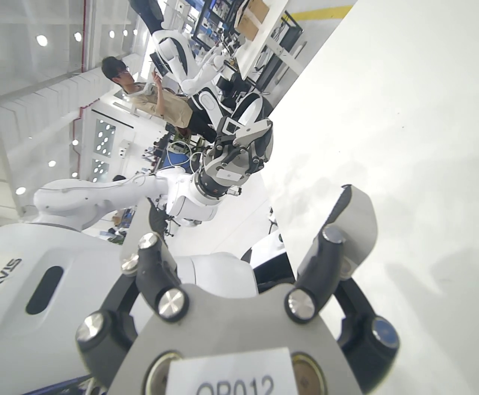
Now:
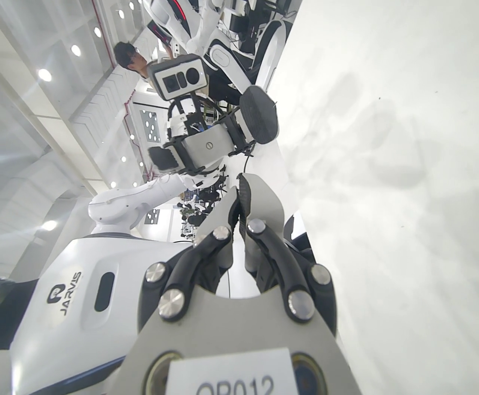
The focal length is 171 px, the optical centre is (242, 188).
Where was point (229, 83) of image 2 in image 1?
[209, 124]
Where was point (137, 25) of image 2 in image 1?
[124, 48]
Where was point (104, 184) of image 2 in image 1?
[7, 187]
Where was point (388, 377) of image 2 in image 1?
hidden
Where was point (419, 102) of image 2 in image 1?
[362, 155]
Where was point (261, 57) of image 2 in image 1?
[240, 113]
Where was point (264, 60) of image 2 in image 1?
[243, 116]
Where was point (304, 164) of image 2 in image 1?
[284, 188]
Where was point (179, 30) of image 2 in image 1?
[179, 69]
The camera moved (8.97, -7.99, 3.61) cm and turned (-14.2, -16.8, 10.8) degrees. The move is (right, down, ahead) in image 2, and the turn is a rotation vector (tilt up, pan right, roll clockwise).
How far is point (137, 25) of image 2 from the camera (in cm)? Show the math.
Same point in image 1: (124, 48)
Lens distortion: small
With the camera's turn undone = (124, 48) rotated by (14.2, 16.8, -10.8) degrees = (142, 20)
Parallax in x = 142 - 137 = 5 px, too small to triangulate
Estimated depth ≈ 461.6 cm
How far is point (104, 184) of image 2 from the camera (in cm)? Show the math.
Same point in image 1: (7, 187)
Lens distortion: too large to triangulate
Estimated depth ≈ 423.6 cm
